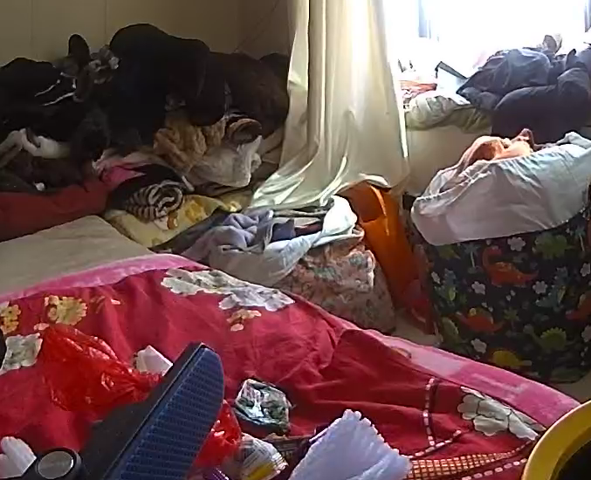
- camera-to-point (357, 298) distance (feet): 5.4
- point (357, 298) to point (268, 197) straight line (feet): 1.6
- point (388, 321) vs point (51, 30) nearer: point (388, 321)
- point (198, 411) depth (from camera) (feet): 0.4
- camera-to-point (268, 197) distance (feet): 6.2
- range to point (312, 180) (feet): 6.2
